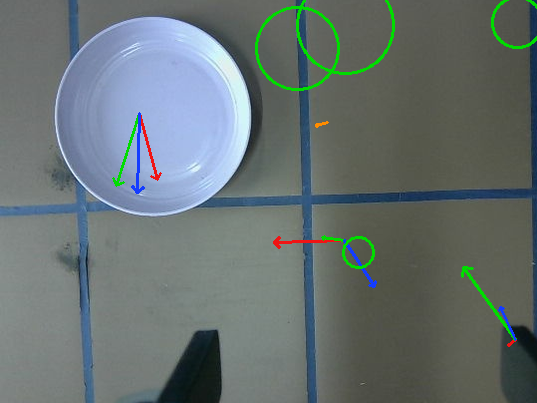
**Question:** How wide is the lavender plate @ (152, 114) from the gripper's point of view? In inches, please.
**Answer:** 7.8

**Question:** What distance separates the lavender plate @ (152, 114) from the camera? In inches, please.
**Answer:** 19.0

